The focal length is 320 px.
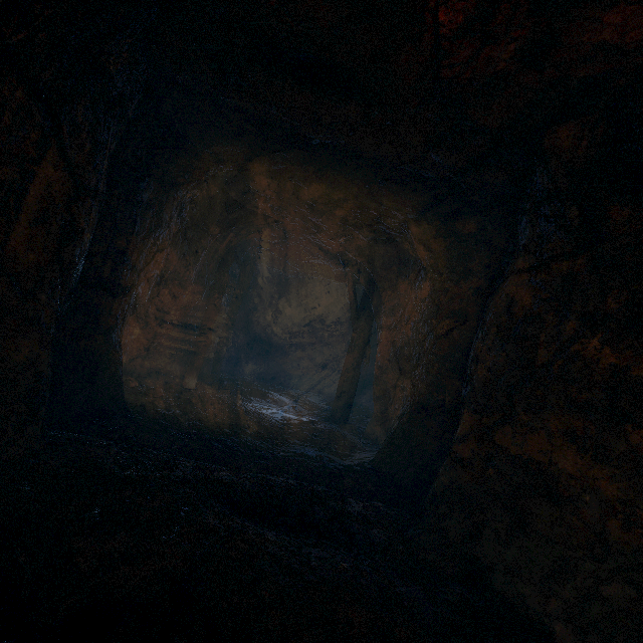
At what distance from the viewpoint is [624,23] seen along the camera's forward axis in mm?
2367

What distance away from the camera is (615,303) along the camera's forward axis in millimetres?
2660

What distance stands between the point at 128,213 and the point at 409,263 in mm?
5383

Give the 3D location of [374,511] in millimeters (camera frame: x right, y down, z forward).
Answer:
(617, 2228, 3762)

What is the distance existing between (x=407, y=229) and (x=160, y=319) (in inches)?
224

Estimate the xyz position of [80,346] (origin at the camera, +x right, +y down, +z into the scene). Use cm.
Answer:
(-315, 32, 420)

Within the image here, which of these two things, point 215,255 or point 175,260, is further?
point 215,255

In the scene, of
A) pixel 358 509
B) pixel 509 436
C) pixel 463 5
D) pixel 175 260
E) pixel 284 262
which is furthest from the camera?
pixel 284 262

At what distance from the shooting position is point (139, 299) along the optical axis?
19.4 ft

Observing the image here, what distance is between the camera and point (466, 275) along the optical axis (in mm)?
5102

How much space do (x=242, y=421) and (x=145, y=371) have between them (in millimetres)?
3284

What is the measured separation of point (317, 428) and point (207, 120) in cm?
589

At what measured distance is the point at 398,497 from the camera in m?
4.43

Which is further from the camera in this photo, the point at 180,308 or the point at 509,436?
the point at 180,308

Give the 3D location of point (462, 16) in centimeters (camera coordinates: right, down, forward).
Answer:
(111, -240, 253)

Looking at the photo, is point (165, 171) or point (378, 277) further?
point (378, 277)

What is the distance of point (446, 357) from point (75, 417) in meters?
5.15

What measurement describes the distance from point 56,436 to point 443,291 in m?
5.58

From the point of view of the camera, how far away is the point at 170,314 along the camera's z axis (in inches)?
293

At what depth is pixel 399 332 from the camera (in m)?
7.02

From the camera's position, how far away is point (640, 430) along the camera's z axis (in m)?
2.39

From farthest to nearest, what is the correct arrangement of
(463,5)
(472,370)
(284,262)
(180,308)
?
1. (284,262)
2. (180,308)
3. (472,370)
4. (463,5)

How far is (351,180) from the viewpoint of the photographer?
525 centimetres
